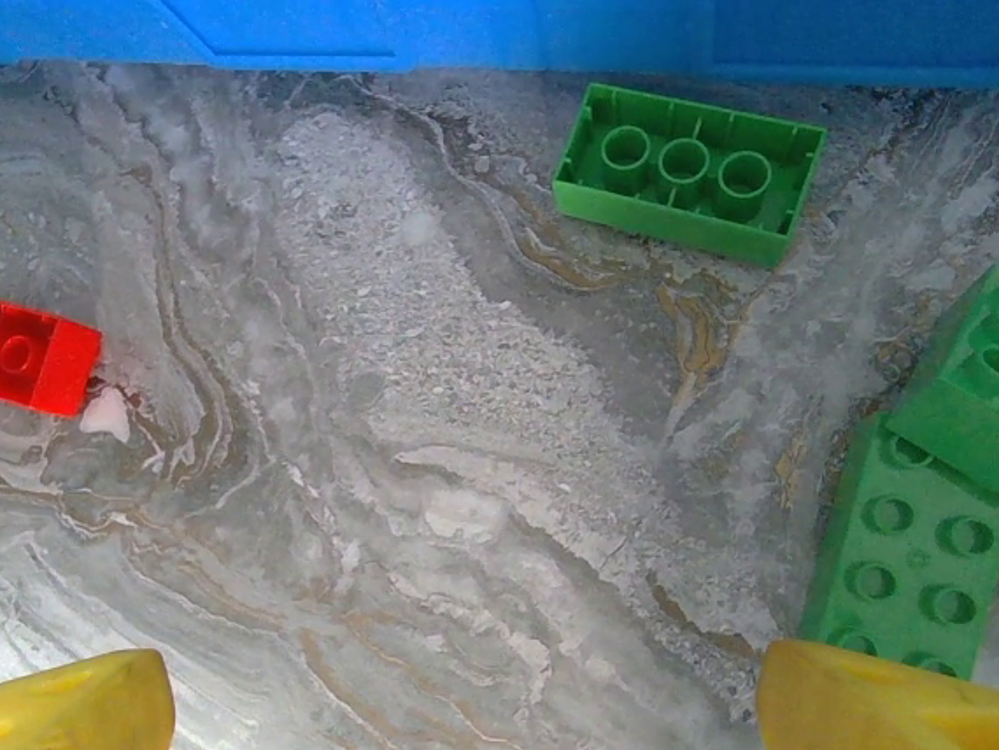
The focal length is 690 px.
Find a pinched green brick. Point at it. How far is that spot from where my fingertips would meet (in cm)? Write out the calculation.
Where the fingertips would meet: at (465, 680), depth ≈ 9.3 cm
Pinched green brick: at (698, 176), depth ≈ 17.9 cm
Ahead = object depth - fingertip depth = 17.9 - 9.3 = 8.6 cm
Right of the fingertips ≈ 6.2 cm
Down from the fingertips ≈ -10.0 cm
Distance = √(ahead² + right² + down²) = √(8.6² + 6.2² + (-10.0)²) = 14.6 cm
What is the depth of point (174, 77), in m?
0.256
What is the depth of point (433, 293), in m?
0.216
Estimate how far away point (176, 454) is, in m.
0.230
